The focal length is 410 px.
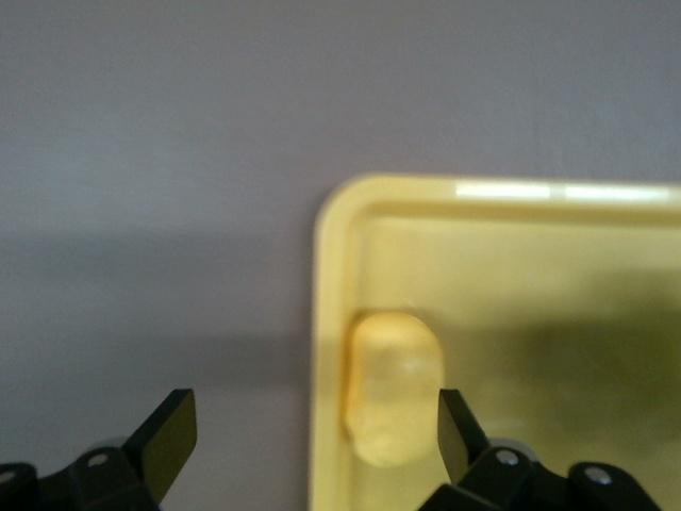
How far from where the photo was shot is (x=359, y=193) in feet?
0.832

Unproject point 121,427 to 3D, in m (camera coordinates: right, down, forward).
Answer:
(-0.166, 0.125, 0.305)

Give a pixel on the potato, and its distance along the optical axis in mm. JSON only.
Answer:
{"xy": [391, 399], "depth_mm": 260}

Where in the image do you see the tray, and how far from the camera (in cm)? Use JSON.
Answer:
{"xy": [531, 277], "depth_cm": 27.6}

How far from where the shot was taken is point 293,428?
296 mm

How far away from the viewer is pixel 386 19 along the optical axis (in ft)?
0.852

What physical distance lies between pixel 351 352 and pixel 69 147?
240 millimetres

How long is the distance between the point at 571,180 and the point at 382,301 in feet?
0.479

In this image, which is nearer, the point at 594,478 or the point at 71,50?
the point at 594,478

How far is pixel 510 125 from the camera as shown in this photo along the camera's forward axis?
0.264 metres

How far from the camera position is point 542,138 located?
0.865ft

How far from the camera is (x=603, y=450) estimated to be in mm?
287

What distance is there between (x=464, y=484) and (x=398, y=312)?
0.608 feet

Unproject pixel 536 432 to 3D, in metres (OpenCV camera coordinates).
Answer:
(0.136, 0.121, 0.288)

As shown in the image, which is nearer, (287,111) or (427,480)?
(287,111)

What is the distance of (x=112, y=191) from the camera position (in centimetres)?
28.5

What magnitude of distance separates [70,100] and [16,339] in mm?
179

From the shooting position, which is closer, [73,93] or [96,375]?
[73,93]

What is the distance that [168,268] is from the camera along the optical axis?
0.947 feet
